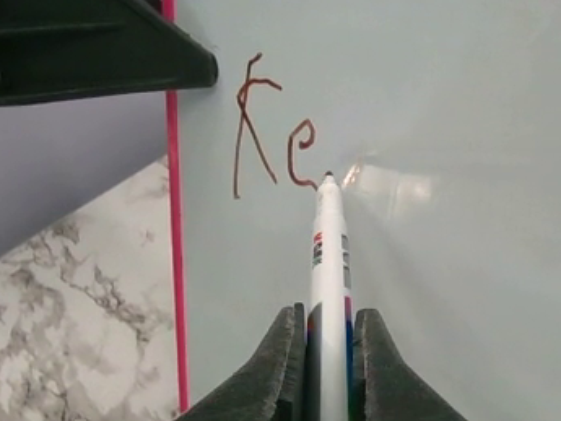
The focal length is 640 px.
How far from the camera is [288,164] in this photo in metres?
0.24

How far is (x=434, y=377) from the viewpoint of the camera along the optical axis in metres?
0.22

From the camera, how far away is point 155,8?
0.839ft

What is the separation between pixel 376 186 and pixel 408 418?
0.453 feet

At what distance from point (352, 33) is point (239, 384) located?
0.14m

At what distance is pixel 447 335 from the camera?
21.5cm

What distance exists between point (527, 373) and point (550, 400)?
0.01 m

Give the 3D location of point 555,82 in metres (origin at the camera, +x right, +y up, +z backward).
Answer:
(0.075, 0.035, -0.167)

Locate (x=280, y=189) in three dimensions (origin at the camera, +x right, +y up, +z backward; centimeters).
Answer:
(0.1, 0.8, -24.4)

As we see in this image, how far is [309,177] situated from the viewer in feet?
0.77

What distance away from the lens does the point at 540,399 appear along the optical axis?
0.20 m

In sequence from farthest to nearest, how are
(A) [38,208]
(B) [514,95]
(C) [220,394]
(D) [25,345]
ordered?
(A) [38,208]
(D) [25,345]
(B) [514,95]
(C) [220,394]

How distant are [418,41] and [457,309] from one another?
0.09m

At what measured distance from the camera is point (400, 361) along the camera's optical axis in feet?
0.36

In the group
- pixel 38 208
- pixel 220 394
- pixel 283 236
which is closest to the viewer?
pixel 220 394

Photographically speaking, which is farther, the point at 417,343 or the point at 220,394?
the point at 417,343

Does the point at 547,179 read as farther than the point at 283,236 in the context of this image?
No

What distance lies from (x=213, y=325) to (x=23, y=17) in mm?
144

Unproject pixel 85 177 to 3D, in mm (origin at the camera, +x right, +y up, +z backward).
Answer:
(-188, 31, -651)

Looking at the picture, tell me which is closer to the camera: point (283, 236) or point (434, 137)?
point (434, 137)

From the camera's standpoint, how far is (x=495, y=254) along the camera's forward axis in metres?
0.20

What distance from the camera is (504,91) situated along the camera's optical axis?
0.18 m

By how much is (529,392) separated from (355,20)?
0.442 ft
